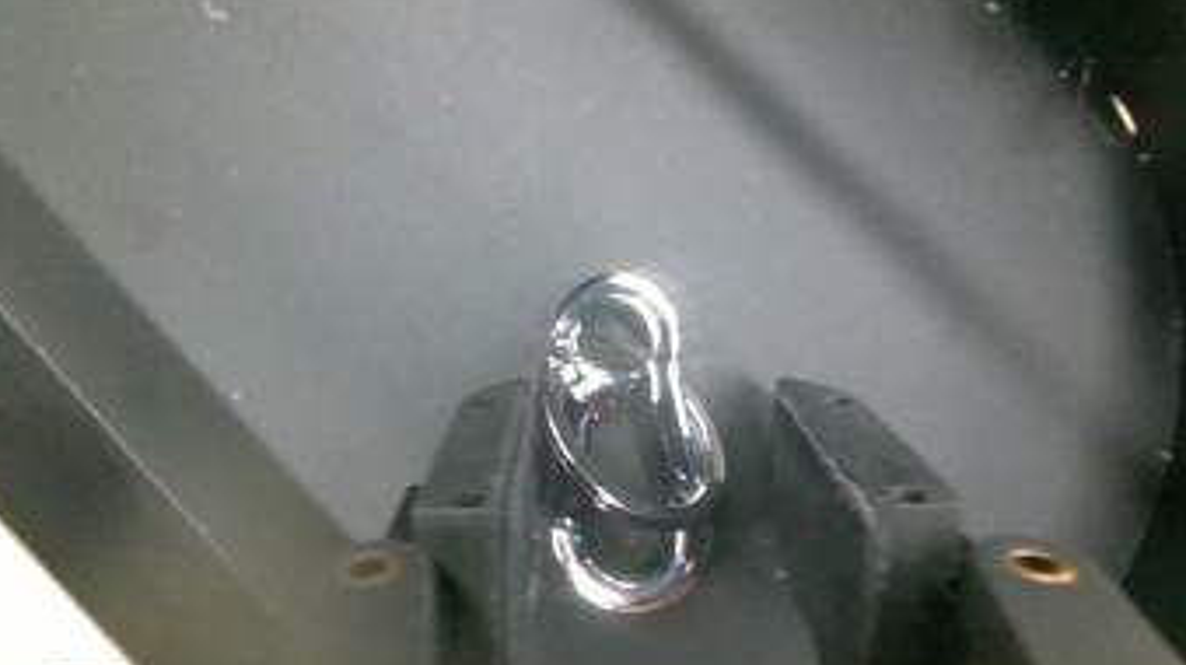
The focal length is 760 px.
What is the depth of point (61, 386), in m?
0.116
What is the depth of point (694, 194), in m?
0.116
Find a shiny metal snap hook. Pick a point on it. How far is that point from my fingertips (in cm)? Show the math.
Where the fingertips would meet: at (646, 442), depth ≈ 11.2 cm
Shiny metal snap hook: at (631, 530), depth ≈ 11.4 cm
Forward = object depth - fingertip depth = 11.4 - 11.2 = 0.2 cm
Right of the fingertips ≈ -0.2 cm
Down from the fingertips ≈ 1.3 cm
Total distance = sqrt(forward^2 + right^2 + down^2) = sqrt(0.2^2 + (-0.2)^2 + 1.3^2) = 1.3 cm
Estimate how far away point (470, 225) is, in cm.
11.6
